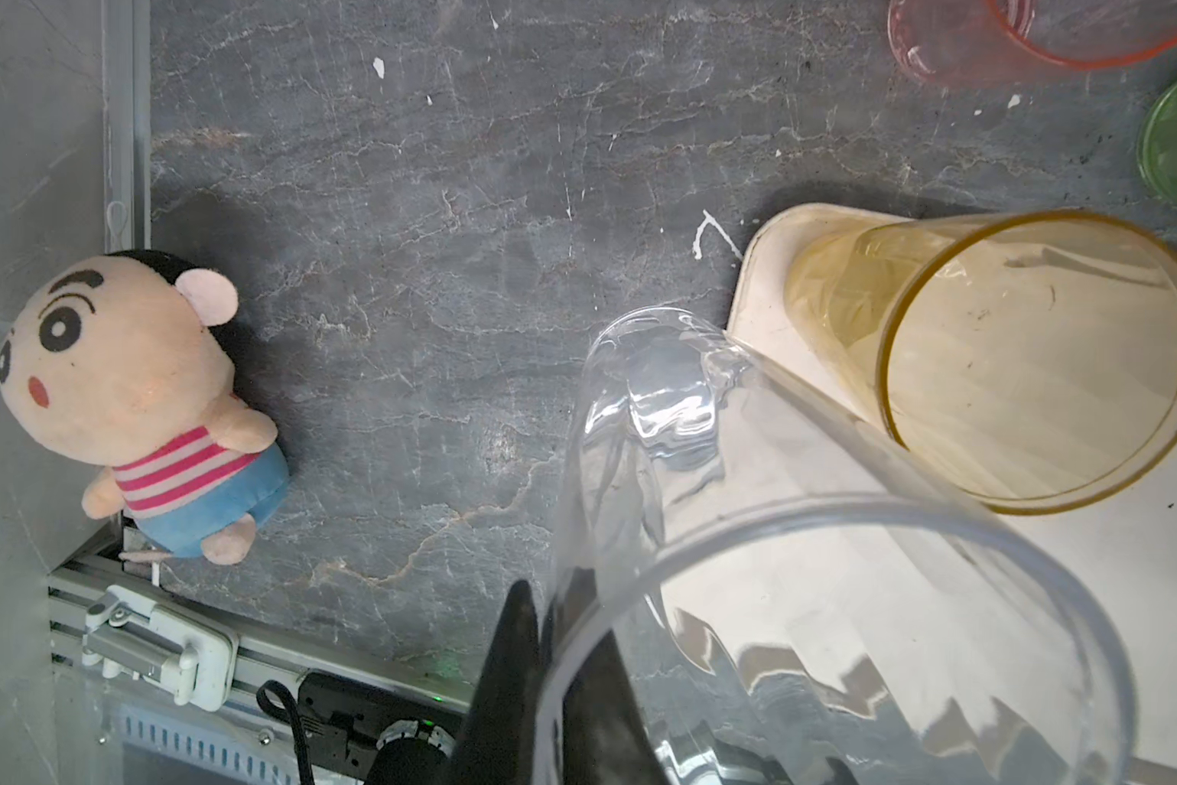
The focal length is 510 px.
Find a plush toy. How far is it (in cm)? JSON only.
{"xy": [115, 372], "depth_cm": 26.0}
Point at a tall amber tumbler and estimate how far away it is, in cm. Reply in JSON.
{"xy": [1084, 298], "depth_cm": 16.1}
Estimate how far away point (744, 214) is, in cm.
28.1
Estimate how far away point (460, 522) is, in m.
0.34
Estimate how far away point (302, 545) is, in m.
0.37
